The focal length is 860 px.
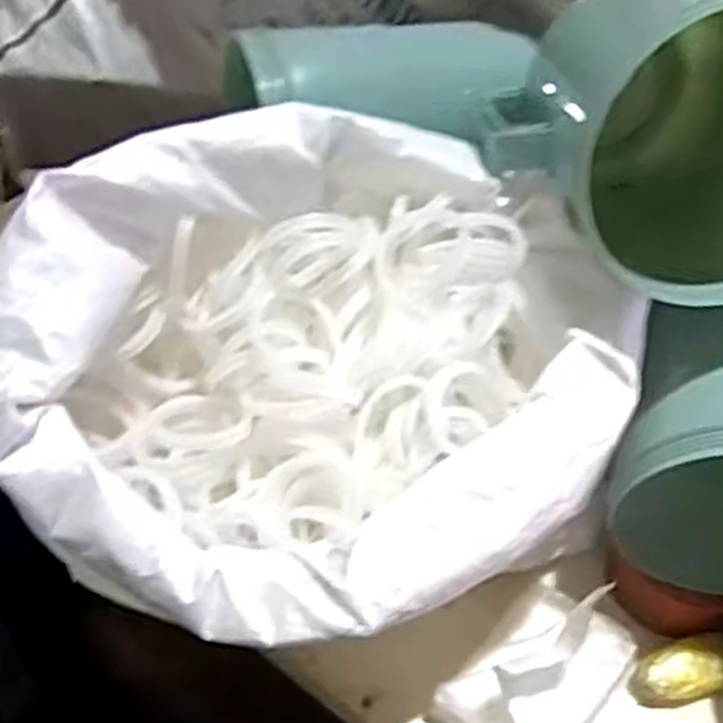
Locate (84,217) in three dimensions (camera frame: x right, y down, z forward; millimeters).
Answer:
(-157, -76, 514)

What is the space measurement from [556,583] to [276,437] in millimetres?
251

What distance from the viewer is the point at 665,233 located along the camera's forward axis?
2.490 ft

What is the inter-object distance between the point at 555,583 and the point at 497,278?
24.0 cm

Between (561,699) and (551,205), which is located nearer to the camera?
(561,699)

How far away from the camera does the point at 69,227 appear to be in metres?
0.506

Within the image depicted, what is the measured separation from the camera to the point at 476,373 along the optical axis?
1.741 ft

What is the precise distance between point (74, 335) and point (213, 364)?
10.5 centimetres

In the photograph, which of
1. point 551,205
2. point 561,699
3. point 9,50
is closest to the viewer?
point 561,699

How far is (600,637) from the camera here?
0.560m

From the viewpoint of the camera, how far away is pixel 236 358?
0.547 metres

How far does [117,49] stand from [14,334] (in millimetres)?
648

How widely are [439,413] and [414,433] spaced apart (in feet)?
0.067

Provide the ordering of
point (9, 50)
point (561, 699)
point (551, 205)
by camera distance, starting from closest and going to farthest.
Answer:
point (561, 699)
point (551, 205)
point (9, 50)

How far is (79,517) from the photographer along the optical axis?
17.49 inches

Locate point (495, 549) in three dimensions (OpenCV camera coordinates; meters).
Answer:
(0.074, 0.106, 0.467)

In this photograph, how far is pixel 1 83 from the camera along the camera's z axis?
42.59 inches

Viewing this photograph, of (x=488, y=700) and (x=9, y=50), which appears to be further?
(x=9, y=50)

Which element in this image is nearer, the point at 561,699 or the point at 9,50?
the point at 561,699

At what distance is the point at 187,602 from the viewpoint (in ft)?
1.426

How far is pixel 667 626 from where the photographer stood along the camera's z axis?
59.0 cm

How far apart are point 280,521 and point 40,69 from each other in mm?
755

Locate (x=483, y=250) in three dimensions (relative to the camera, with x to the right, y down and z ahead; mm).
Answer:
(75, -63, 565)
